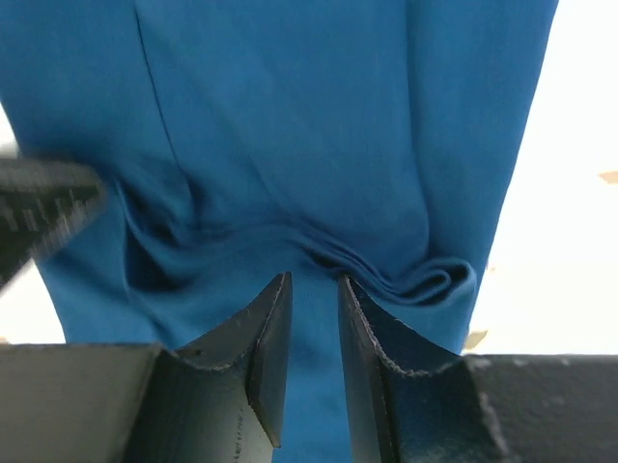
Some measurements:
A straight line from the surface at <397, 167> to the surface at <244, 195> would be 2.5 inches long.
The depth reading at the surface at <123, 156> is 6.4 inches.
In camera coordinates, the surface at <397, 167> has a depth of 5.9 inches.
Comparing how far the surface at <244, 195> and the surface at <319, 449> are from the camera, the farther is the surface at <319, 449>.
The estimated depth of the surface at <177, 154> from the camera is 6.2 inches.
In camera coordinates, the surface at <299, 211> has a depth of 6.4 inches.
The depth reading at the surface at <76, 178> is 5.4 inches.
